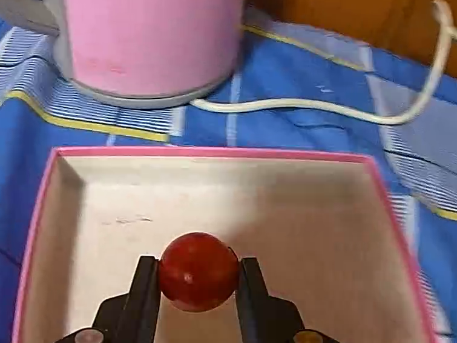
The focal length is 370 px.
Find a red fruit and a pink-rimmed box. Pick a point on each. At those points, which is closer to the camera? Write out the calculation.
Red fruit: pixel (197, 270), depth ≈ 10.9 cm
Pink-rimmed box: pixel (340, 232), depth ≈ 20.7 cm
Comparison: 10.9 < 20.7
Closer: red fruit
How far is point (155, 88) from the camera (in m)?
0.241
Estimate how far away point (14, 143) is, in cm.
20.5
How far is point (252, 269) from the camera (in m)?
0.110
